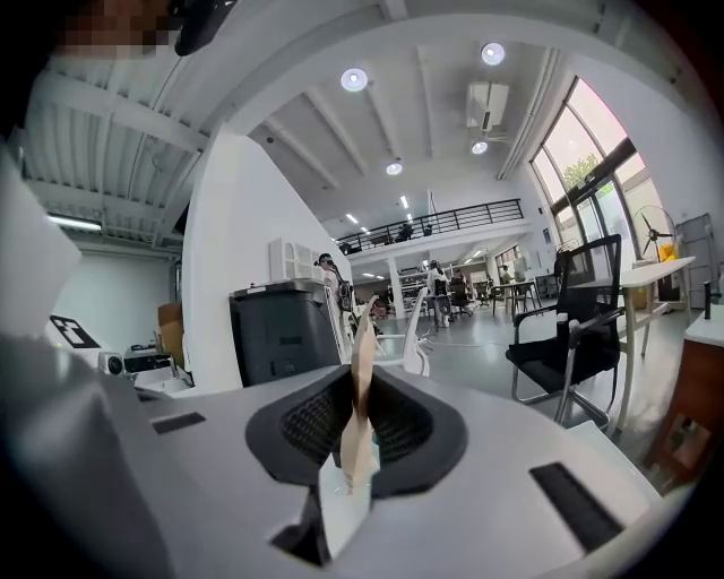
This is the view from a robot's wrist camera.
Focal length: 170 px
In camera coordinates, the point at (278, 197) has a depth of 2.53 m.
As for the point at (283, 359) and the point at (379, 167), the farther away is the point at (379, 167).
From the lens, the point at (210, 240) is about 0.80 m away.
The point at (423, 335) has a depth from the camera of 3.29 m.
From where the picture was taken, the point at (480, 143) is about 3.48 m away.
